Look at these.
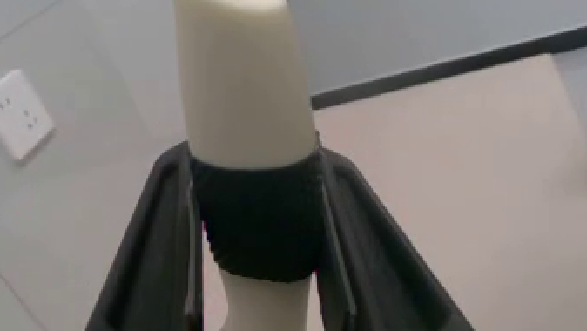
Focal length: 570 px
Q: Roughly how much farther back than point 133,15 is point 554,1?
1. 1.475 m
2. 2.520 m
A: 1
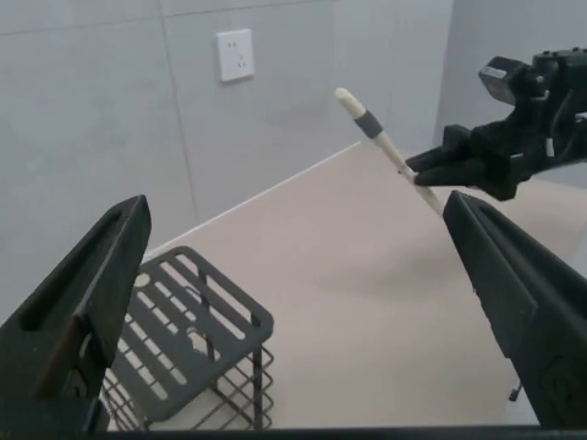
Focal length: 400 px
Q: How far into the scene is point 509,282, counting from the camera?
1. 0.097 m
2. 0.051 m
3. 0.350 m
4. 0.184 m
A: 1
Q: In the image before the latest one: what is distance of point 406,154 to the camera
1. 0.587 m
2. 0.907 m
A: 2
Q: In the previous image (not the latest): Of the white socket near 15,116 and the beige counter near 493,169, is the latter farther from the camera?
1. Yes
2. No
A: 1
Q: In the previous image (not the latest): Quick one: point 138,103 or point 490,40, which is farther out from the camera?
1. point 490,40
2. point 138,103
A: 1
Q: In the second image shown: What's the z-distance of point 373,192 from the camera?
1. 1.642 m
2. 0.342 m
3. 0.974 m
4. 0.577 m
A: 3
